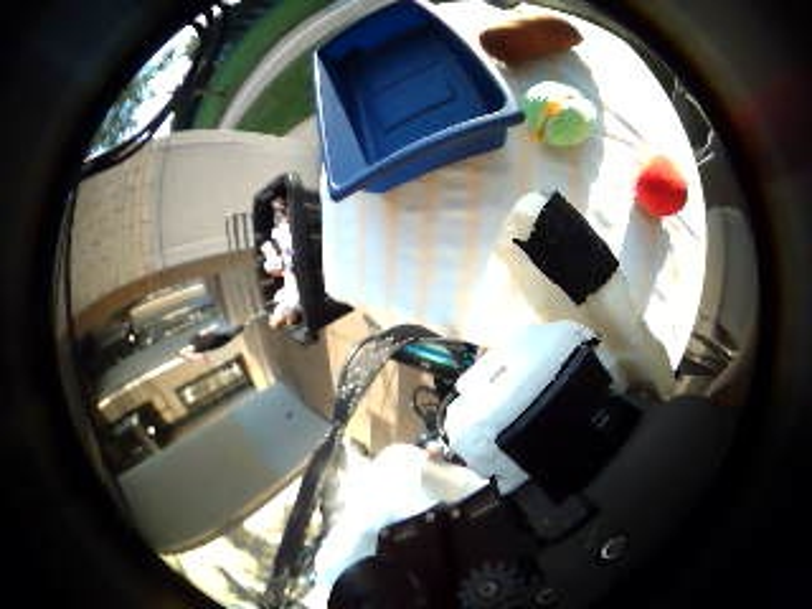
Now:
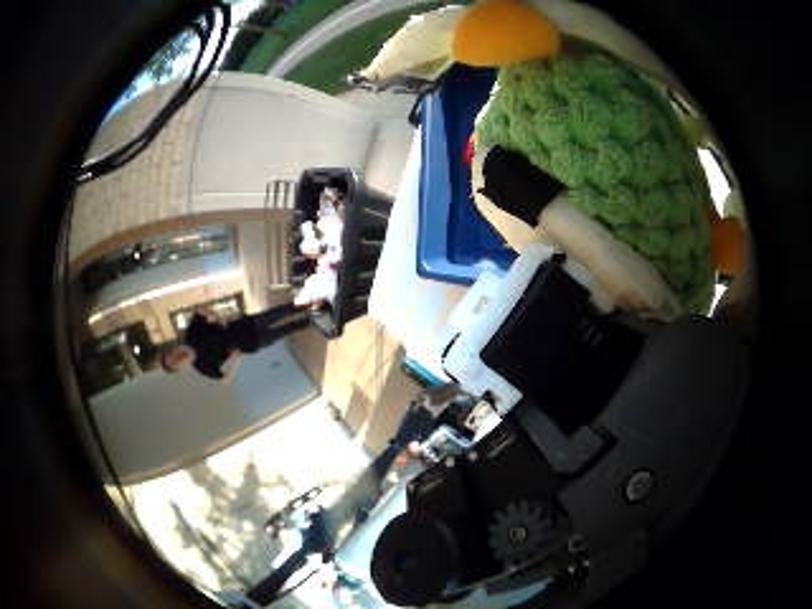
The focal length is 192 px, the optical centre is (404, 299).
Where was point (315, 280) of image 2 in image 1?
[283, 294]
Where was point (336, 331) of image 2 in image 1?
[309, 336]
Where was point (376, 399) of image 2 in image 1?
[395, 420]
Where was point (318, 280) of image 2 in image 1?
[285, 293]
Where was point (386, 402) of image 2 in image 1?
[406, 420]
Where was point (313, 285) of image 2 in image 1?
[282, 300]
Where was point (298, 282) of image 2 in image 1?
[271, 306]
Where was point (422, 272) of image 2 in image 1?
[337, 191]
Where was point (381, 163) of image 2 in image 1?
hidden
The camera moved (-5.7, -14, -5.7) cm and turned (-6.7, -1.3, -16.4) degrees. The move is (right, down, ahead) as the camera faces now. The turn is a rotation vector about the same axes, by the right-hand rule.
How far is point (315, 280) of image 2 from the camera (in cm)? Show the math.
In image 1: (283, 294)
Lens distortion: too large to triangulate
Depth by eye: about 65.2 cm
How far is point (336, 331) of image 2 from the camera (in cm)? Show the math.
In image 1: (309, 336)
Lens distortion: small
With the camera's turn undone = (309, 336) rotated by (6.7, 1.3, 16.4) degrees = (312, 286)
Parallax in y = 286 - 331 = -45 px
Pixels from centre = 286 - 299 = -13 px
Depth = (focal length * move down - pixels from centre * move ahead) / parallax = (192 * (-14) - (-13) * (-5.7)) / (-45) = (-2688 - 74.1) / (-45) = -2762.1 / (-45) = 61.4 cm
